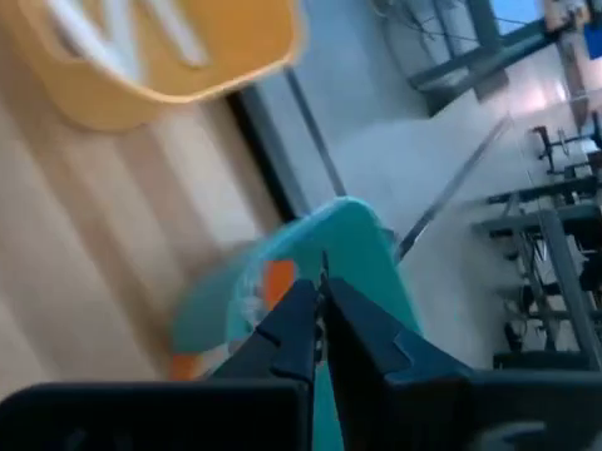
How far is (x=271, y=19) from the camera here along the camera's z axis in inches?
9.84

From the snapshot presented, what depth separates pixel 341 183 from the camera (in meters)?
1.989

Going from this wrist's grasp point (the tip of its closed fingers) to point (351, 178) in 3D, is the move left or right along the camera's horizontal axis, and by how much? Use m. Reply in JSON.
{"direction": "right", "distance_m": 0.248}

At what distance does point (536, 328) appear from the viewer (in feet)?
11.553

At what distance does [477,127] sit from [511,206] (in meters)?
0.855

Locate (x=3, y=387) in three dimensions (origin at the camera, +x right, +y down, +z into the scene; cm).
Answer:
(-12.9, 7.1, 16.7)

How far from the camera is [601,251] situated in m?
2.980

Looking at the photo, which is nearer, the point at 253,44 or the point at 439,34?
the point at 253,44

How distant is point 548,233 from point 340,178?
1982mm

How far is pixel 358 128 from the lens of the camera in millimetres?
2198

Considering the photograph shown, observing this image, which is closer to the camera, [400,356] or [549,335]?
[400,356]

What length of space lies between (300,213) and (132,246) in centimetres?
14.0

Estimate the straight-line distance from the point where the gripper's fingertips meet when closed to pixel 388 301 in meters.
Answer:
0.203

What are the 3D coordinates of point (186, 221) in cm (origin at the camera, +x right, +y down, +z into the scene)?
(-7.3, -0.3, 25.3)

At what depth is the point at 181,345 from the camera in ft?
0.748

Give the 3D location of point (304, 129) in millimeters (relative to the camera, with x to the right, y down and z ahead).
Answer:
(11, -437, 1849)

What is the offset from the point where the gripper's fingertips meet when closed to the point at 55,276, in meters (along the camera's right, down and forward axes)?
(-0.125, 0.006, 0.082)

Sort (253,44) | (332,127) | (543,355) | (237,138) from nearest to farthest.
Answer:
(253,44), (237,138), (332,127), (543,355)

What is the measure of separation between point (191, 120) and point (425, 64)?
3.265 m

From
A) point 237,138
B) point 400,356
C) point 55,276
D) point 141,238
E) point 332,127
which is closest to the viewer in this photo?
point 400,356

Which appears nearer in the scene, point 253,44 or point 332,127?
point 253,44

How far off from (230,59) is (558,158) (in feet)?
16.745

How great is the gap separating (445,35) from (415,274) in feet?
6.482

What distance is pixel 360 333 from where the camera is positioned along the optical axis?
0.237 feet

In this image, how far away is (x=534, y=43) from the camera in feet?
11.482

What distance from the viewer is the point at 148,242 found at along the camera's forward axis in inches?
9.11

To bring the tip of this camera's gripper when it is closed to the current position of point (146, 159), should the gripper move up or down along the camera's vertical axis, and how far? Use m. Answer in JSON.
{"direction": "up", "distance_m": 0.059}
